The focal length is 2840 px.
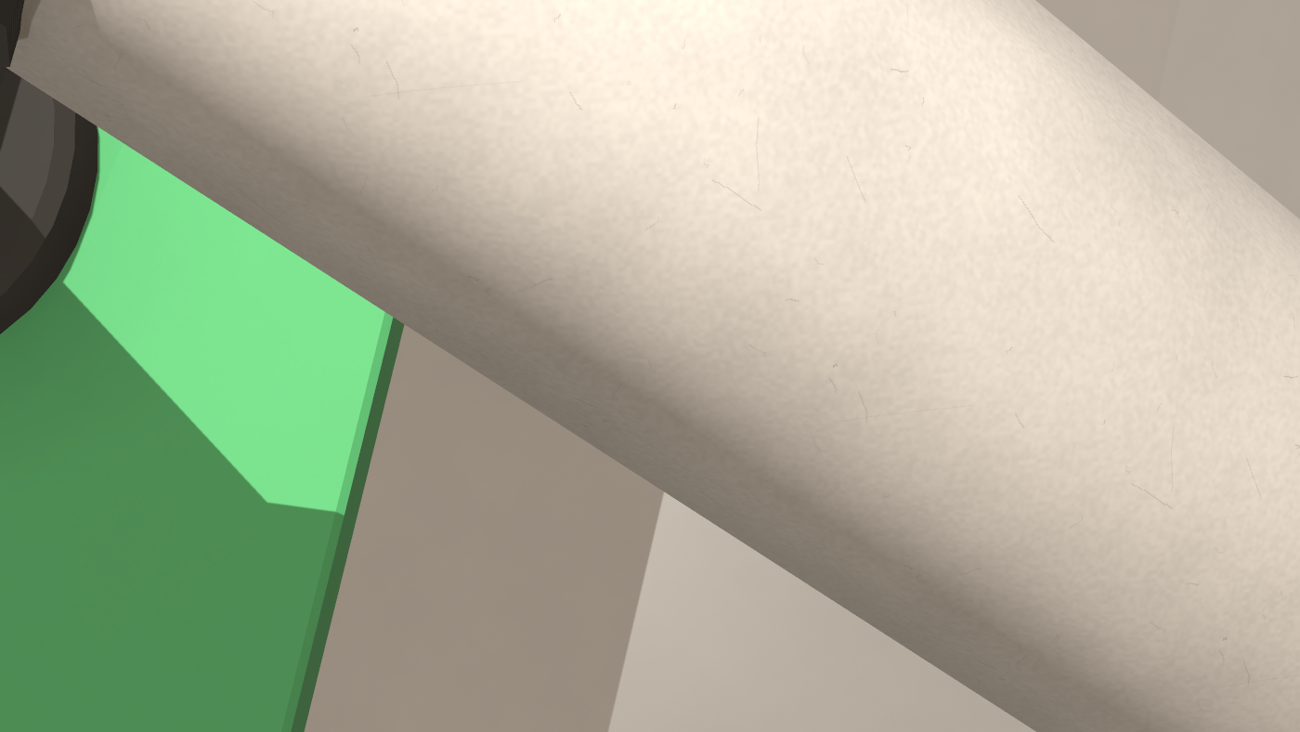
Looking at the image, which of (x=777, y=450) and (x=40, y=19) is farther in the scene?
(x=777, y=450)

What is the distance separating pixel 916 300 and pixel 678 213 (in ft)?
0.083

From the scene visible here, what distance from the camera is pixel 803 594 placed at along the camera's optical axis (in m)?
1.553

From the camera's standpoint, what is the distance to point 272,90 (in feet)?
0.784

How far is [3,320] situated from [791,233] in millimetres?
450

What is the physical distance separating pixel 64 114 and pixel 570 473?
0.916m

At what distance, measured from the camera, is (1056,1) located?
1593 mm

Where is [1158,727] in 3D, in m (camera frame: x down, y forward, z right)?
(0.038, 0.299, 0.054)

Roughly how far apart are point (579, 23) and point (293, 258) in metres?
0.453

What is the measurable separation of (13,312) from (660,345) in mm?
441

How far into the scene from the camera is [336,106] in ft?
0.787

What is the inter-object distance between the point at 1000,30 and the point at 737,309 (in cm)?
3.8

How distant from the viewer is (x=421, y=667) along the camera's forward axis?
1.548 meters

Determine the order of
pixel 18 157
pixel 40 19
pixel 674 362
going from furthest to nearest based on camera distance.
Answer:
pixel 18 157
pixel 674 362
pixel 40 19

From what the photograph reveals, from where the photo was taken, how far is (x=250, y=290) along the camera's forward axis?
686 millimetres

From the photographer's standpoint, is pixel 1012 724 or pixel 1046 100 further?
pixel 1012 724

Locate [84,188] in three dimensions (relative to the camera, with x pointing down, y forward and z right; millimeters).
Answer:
(-42, 675, -134)

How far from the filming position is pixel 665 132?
0.246m

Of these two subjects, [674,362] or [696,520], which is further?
[696,520]

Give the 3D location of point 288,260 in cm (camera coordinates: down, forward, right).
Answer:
(-2.6, 68.6, -8.8)

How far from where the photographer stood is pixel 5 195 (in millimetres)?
653

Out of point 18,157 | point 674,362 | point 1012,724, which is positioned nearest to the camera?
point 674,362

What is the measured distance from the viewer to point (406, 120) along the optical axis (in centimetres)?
24.1
